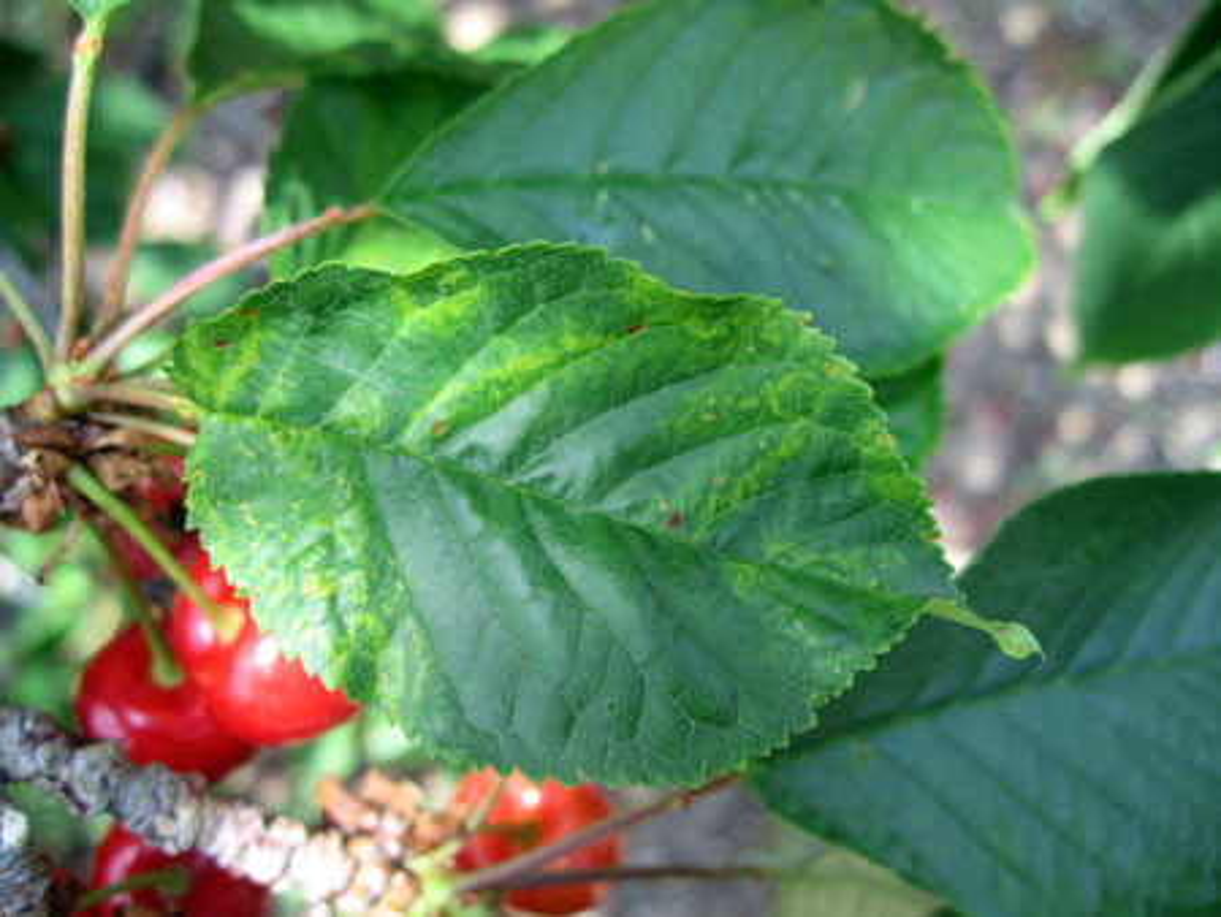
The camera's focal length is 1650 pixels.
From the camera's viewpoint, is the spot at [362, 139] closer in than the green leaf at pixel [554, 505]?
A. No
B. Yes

A

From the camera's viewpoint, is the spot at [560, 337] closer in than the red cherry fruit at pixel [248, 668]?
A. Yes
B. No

A

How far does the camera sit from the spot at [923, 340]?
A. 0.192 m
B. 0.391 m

A

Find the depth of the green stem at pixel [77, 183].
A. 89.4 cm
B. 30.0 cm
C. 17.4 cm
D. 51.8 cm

C

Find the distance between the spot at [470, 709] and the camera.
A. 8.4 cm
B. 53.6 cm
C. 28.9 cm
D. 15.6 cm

D

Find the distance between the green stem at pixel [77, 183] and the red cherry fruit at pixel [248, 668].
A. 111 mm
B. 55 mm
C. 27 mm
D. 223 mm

B

